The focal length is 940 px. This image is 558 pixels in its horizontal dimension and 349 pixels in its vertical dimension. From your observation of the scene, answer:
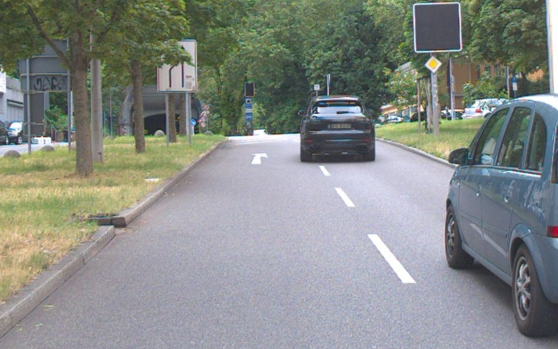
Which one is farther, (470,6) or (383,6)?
(383,6)

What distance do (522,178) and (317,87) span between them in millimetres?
63375

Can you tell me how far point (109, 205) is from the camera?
41.7ft

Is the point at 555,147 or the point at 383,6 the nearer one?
the point at 555,147

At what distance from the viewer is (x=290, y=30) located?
69.5m

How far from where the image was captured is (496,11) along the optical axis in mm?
30108

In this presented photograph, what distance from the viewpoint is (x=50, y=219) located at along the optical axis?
37.9 ft

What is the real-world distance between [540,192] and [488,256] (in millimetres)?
1746

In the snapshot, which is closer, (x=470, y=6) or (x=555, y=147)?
(x=555, y=147)

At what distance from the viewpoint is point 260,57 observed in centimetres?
6895

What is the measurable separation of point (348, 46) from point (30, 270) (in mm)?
61421

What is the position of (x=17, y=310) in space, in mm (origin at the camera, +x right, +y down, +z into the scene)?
(-1843, 907, 6817)

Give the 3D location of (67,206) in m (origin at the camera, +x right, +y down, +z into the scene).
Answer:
(-2.76, 0.38, 12.53)

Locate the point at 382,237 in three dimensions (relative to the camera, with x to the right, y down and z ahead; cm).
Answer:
(120, 70, 1097)

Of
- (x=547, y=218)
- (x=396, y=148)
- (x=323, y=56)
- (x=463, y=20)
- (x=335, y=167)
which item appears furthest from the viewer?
(x=323, y=56)

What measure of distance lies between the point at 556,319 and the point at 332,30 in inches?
2565

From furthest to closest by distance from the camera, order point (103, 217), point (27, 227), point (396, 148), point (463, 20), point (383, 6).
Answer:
point (383, 6)
point (463, 20)
point (396, 148)
point (103, 217)
point (27, 227)

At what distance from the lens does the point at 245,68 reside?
260ft

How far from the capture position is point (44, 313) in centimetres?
712

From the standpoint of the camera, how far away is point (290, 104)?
2922 inches

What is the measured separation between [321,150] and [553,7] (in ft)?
31.3

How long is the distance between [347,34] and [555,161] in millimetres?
62207

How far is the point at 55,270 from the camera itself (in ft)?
27.2
